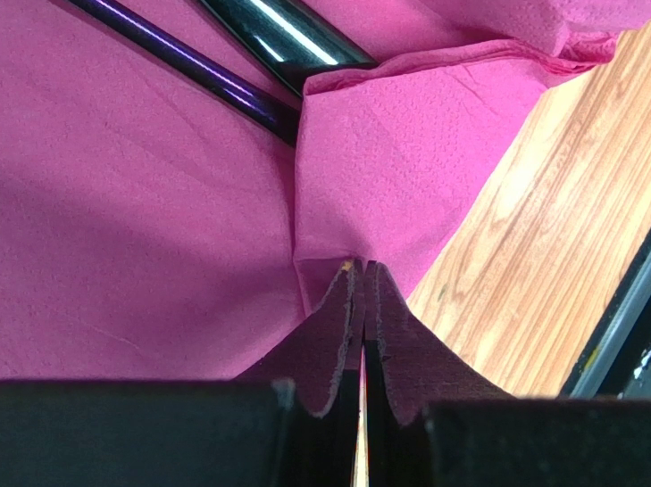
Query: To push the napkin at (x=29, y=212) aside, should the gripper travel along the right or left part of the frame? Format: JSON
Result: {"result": "left"}
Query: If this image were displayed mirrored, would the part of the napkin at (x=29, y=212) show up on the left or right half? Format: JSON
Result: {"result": "right"}
